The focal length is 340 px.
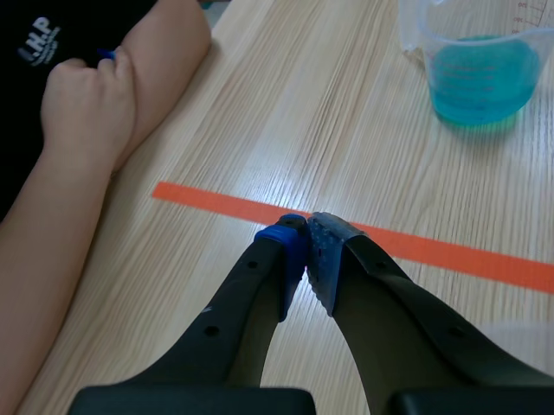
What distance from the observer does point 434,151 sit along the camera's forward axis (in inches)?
11.25

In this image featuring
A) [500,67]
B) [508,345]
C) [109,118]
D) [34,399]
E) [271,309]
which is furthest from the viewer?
[109,118]

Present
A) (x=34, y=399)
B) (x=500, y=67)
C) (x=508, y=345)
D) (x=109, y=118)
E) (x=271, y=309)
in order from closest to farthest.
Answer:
(x=271, y=309) < (x=508, y=345) < (x=500, y=67) < (x=34, y=399) < (x=109, y=118)

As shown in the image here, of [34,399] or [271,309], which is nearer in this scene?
[271,309]

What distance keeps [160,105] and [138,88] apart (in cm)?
3.0

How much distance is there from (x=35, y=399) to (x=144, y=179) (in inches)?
8.61

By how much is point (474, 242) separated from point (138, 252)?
11.31 inches

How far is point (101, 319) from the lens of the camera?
11.80 inches

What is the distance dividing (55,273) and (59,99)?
0.540ft

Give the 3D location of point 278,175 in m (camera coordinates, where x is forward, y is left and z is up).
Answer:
(0.321, 0.002, 0.037)

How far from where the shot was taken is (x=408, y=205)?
27.0 centimetres

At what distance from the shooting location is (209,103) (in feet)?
1.32

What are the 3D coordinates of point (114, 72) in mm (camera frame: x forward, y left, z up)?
(353, 173, 149)

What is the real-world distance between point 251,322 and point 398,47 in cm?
37.2

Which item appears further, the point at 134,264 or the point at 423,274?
the point at 134,264

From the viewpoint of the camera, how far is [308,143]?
329mm

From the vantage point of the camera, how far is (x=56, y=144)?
1.019 ft

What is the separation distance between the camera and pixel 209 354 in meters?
0.06

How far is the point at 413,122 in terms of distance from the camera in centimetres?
30.6

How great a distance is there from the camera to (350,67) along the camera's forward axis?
0.36m

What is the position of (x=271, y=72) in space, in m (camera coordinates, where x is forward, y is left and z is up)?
(0.398, 0.010, 0.167)

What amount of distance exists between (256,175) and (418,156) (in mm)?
146
